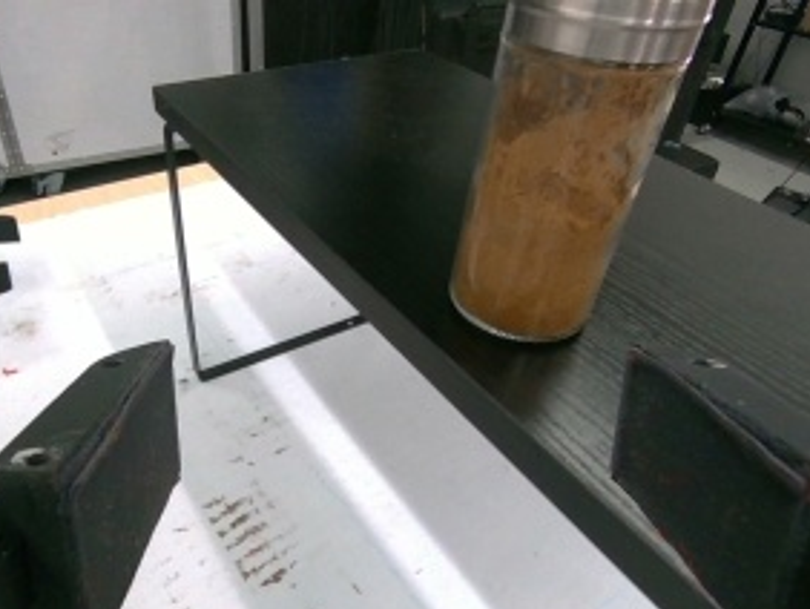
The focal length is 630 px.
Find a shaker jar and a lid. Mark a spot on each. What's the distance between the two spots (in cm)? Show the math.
Shaker jar: pixel (596, 53), depth ≈ 14.2 cm
Lid: pixel (636, 33), depth ≈ 13.8 cm
Difference in the image plane ≈ 0.8 cm
Depth difference = 14.2 − 13.8 = 0.4 cm
Straight-line distance = √(difference in the image plane² + depth difference²) = √(0.8² + 0.4²) = 0.9 cm
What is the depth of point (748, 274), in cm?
23.6
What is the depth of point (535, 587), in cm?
36.6
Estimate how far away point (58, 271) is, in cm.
58.9
